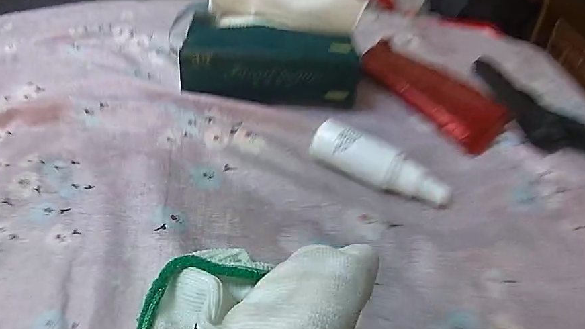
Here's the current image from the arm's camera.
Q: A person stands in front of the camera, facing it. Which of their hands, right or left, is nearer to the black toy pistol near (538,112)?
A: Left.
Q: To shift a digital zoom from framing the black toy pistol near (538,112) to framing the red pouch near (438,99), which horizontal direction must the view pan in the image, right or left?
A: Left.
